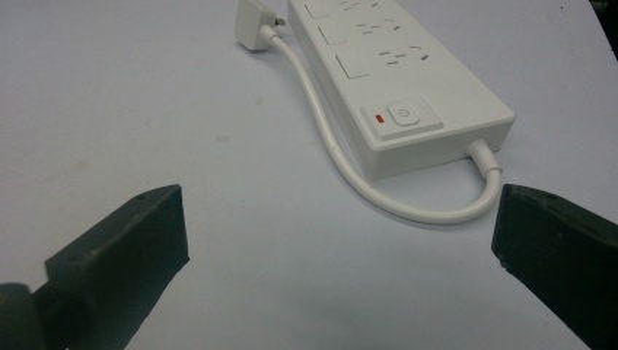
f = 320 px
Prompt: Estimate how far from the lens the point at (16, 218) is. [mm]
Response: 174

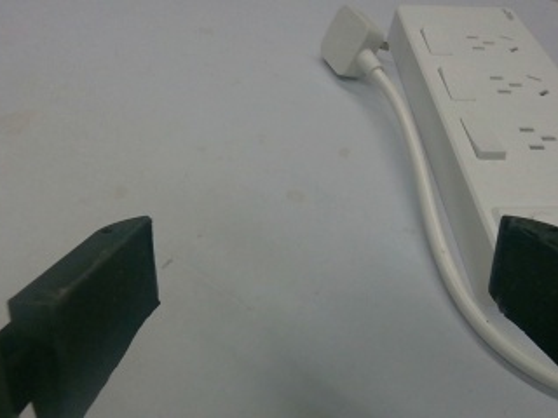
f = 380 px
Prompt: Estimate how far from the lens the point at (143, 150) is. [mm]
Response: 211

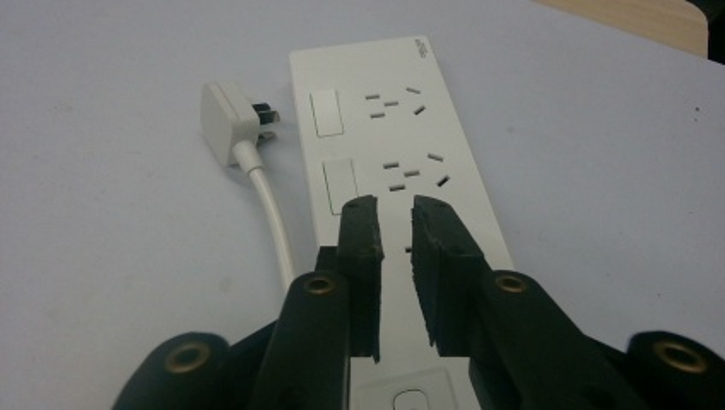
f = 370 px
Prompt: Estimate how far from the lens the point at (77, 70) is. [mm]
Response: 239

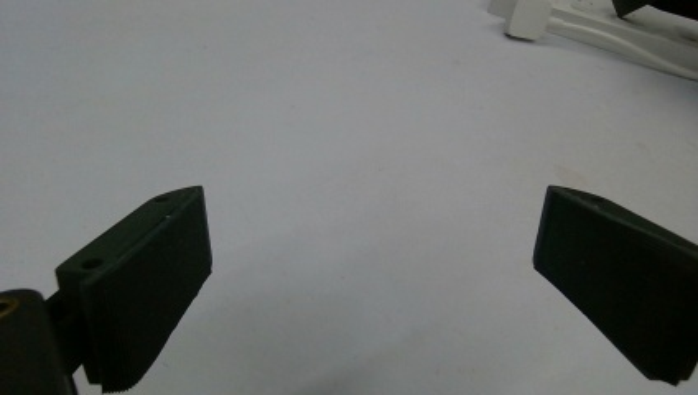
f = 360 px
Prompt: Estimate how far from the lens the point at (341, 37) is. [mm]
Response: 313

